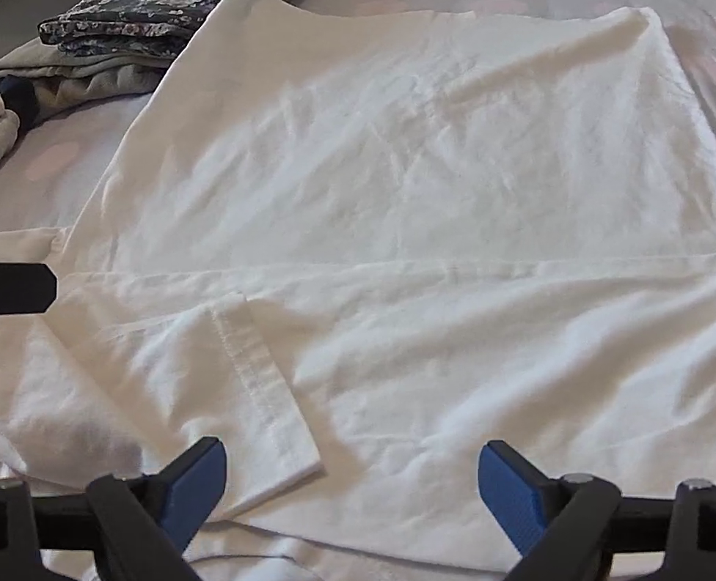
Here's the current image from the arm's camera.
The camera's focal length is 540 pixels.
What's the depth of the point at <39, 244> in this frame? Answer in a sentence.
The distance from the camera to the point at <39, 244> comes out to 396 millimeters.
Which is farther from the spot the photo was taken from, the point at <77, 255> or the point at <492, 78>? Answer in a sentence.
Of the point at <77, 255> and the point at <492, 78>, the camera is farther from the point at <492, 78>.
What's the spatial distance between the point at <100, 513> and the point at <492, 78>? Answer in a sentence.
In the real scene, the point at <100, 513> and the point at <492, 78> are separated by 457 millimeters, point to point.
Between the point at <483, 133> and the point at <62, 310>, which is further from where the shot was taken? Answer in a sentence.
Looking at the point at <62, 310> and the point at <483, 133>, the one further back is the point at <483, 133>.
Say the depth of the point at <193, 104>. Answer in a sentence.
The range from the camera to the point at <193, 104> is 472 millimeters.
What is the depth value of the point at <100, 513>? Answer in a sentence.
From the lens, the point at <100, 513> is about 75 millimeters away.
